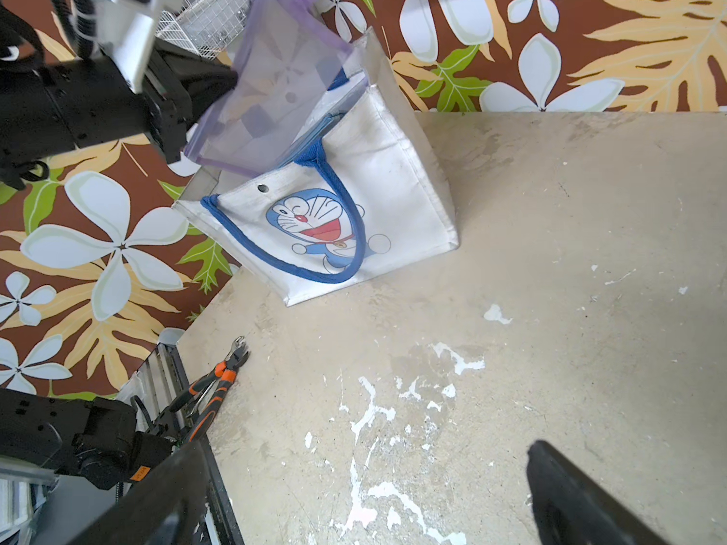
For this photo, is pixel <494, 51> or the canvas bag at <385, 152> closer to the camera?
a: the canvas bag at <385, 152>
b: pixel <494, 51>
a
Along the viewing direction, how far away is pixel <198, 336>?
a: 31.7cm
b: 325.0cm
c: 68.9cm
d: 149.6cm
c
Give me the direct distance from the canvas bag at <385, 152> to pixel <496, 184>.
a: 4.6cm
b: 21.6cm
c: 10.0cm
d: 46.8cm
b
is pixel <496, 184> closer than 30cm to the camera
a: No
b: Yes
a
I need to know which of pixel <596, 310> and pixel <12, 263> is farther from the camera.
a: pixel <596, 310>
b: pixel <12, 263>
b
